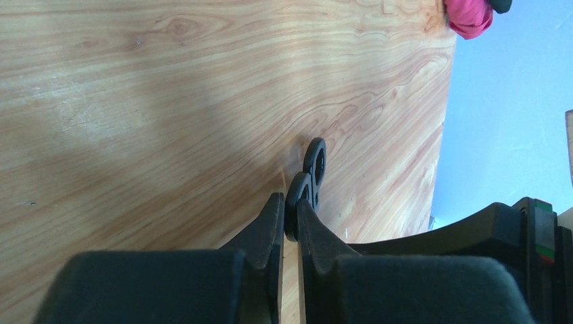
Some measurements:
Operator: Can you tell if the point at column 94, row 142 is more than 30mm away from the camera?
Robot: Yes
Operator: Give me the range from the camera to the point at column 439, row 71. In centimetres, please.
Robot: 40.1
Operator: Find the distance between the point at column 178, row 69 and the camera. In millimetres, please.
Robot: 100
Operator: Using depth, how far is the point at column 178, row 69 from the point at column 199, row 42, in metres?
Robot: 0.013
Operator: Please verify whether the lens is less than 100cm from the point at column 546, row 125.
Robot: Yes
